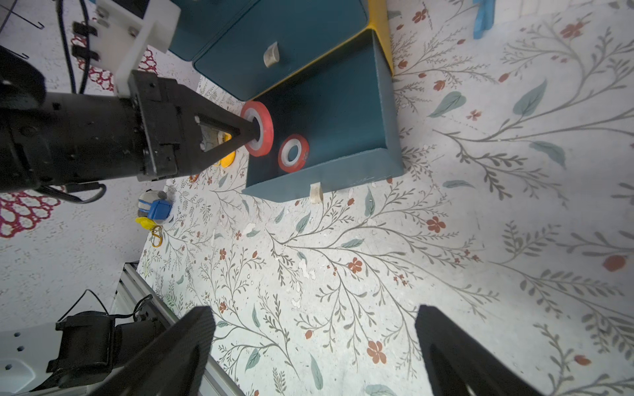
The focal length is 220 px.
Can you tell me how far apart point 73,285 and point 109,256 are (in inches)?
3.54

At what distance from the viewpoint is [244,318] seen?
31.8 centimetres

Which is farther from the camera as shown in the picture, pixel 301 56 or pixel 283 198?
pixel 283 198

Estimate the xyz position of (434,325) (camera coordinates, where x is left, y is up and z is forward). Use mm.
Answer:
(-47, -48, 87)

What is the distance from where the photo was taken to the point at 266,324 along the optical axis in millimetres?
293

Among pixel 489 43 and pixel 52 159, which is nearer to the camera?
pixel 52 159

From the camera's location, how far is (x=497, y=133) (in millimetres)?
196

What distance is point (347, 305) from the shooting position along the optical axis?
0.236 meters

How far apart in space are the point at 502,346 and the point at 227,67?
0.347m

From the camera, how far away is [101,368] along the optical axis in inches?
13.02

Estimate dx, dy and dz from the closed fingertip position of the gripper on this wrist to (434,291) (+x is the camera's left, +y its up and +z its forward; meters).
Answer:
(-0.105, -0.030, 0.100)

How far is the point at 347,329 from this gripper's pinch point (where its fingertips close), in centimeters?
16.1

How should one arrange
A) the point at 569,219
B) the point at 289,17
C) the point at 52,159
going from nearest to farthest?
the point at 52,159
the point at 569,219
the point at 289,17

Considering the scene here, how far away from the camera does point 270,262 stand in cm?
31.6

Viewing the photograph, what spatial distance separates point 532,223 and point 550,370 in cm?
9.2

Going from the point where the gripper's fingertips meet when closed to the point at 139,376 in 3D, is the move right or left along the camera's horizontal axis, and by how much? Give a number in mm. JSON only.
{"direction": "left", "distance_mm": 49}

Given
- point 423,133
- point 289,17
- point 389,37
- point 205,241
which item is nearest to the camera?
point 289,17

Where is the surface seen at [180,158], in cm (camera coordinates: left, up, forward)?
(10.6, 2.7, 17.6)

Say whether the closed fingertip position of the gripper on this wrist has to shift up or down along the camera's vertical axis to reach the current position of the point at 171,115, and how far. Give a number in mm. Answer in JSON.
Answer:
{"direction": "up", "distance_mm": 107}

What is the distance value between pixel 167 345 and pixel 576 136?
0.278 metres

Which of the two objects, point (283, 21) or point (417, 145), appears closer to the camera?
point (283, 21)

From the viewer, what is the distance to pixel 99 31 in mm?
175

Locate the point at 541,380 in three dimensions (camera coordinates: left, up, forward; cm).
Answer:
(-15.2, -11.7, 14.8)

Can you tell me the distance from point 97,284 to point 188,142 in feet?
2.292

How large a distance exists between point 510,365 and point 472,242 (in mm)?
82

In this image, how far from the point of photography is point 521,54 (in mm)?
200

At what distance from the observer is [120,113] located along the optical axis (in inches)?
6.46
